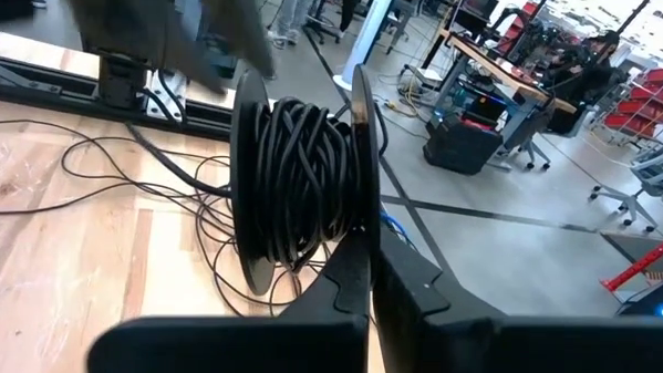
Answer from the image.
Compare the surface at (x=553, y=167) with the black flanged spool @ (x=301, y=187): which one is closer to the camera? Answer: The black flanged spool @ (x=301, y=187) is closer.
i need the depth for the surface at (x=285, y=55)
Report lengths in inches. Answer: Close to 132.2 in.
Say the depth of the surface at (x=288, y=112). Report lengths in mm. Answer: About 122 mm.
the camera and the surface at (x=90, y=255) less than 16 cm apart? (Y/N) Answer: N
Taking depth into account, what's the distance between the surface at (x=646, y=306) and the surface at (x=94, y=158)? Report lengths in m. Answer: Roughly 2.711 m.
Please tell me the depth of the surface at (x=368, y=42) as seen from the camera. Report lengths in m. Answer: The surface at (x=368, y=42) sits about 3.216 m away.
